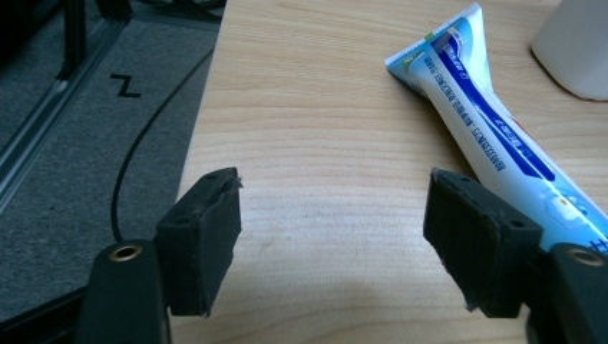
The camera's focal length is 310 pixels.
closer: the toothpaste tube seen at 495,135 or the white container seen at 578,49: the toothpaste tube
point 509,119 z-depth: 13.8 cm
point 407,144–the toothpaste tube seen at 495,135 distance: 4.4 cm
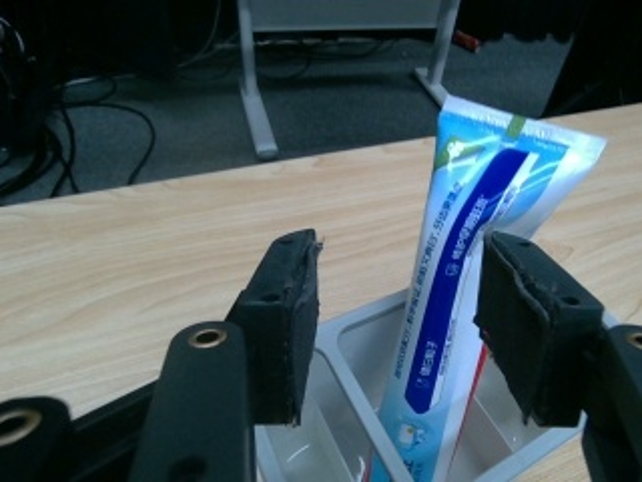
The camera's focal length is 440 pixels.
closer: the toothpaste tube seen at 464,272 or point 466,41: the toothpaste tube seen at 464,272
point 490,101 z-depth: 176.7 cm
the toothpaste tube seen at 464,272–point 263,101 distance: 159.2 cm
